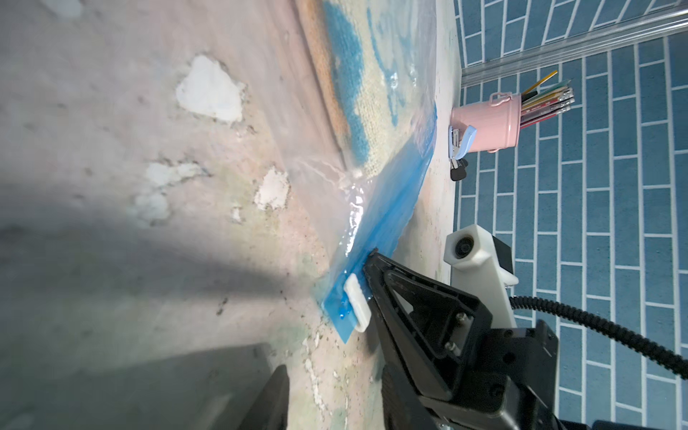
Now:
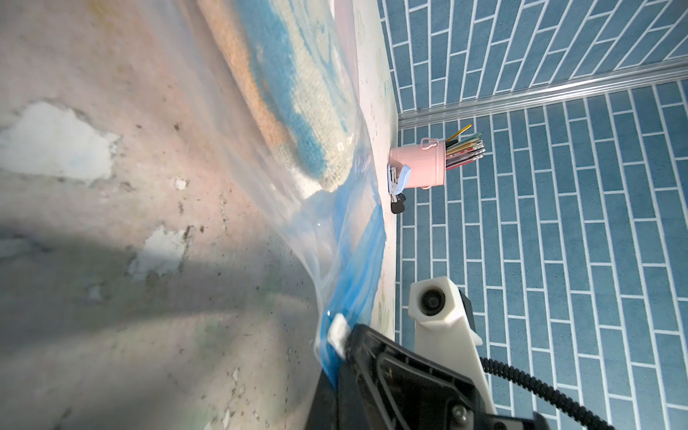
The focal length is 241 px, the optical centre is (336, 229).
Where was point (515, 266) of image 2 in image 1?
[601, 240]
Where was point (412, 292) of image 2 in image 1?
moved
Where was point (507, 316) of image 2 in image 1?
[586, 296]
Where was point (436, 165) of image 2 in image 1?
[508, 124]
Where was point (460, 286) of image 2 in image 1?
[527, 260]
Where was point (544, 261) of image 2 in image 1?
[644, 235]
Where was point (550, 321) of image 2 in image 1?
[645, 305]
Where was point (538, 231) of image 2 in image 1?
[639, 198]
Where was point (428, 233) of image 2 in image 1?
[492, 203]
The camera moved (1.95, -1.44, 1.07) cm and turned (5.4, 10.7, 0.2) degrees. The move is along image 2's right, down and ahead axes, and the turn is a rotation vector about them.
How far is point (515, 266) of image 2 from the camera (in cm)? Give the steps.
Same point in image 1: (601, 240)
Lens distortion: small
With the camera's turn undone = (601, 240) rotated by (-5.4, -10.7, -0.2) degrees = (519, 259)
Parallax in y = 259 - 266 = -7 px, too small to triangulate
Depth by eye ≈ 58.8 cm
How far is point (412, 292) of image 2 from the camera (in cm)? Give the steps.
Same point in image 1: it moved, so can't triangulate
Depth by eye ≈ 18.1 cm
